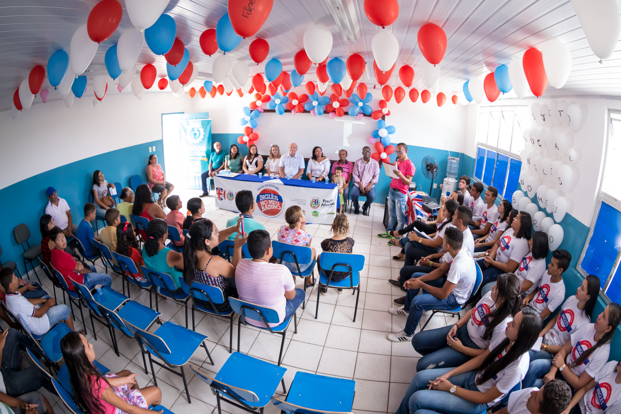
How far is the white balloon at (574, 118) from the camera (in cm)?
342.0
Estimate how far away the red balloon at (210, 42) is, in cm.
294.5
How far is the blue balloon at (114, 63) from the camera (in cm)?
293.4
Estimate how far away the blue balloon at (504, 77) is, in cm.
322.7
